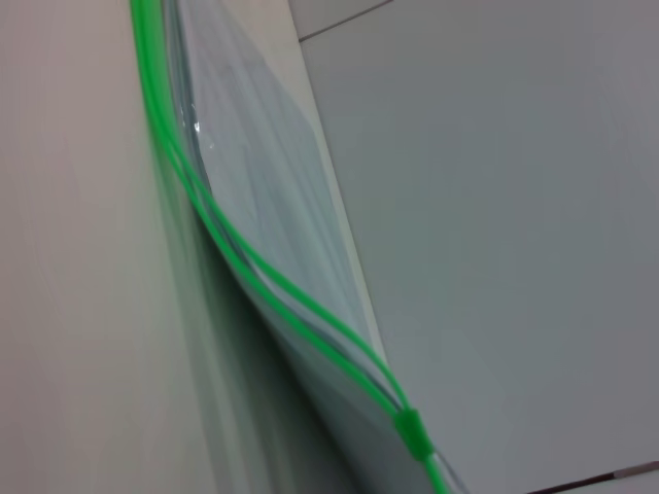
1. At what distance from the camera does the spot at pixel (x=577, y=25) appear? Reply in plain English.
The depth at the spot at pixel (x=577, y=25) is 481 mm.
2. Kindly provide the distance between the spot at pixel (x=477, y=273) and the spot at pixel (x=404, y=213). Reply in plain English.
The distance from the spot at pixel (x=477, y=273) to the spot at pixel (x=404, y=213) is 73 mm.
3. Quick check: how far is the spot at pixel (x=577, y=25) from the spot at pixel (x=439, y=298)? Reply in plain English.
Straight-line distance, the spot at pixel (x=577, y=25) to the spot at pixel (x=439, y=298): 235 mm.
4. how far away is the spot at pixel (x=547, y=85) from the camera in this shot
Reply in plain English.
From the viewpoint of this photo, the spot at pixel (x=547, y=85) is 477 mm away.
